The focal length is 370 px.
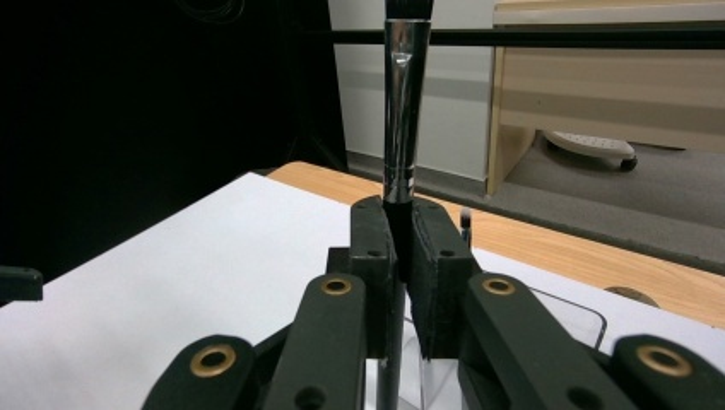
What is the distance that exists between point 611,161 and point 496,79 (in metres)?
0.799

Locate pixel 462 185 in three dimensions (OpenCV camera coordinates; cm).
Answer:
(43.9, -8.8, 160.2)

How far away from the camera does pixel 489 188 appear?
5.067 feet

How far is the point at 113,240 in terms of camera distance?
111.9 centimetres

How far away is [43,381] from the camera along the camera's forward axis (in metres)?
0.326

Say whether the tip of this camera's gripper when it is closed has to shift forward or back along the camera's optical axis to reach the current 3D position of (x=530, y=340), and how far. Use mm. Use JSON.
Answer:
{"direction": "back", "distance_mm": 57}

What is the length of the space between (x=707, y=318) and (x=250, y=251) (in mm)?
457

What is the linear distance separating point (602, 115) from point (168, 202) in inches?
56.99

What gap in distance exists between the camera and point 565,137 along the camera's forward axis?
65.83 inches

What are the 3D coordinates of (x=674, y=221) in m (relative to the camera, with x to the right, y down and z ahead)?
(1.114, 0.055, 1.308)

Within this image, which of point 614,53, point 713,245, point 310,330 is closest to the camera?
point 310,330

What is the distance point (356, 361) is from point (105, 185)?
123.4 centimetres

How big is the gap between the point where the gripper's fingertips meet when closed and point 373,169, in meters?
1.726

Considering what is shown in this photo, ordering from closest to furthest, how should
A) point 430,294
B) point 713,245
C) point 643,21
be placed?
point 430,294 < point 643,21 < point 713,245

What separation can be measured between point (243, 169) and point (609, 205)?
142.2cm

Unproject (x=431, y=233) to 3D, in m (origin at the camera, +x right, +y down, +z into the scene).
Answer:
(0.017, 0.006, 0.087)

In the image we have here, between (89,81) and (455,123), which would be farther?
(455,123)

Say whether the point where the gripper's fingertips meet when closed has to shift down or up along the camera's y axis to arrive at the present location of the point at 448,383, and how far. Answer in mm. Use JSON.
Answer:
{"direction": "down", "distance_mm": 101}

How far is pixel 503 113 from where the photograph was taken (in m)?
1.378

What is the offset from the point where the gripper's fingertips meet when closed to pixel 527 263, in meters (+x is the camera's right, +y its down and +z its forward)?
(0.174, 0.056, 0.293)

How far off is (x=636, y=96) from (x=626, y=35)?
40.6 cm

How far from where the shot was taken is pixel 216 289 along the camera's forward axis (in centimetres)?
40.1

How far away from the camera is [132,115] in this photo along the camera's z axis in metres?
1.060

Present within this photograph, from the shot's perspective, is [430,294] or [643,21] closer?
[430,294]

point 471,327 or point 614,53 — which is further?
point 614,53

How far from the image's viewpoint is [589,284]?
373 mm

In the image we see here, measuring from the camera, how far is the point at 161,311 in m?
0.382
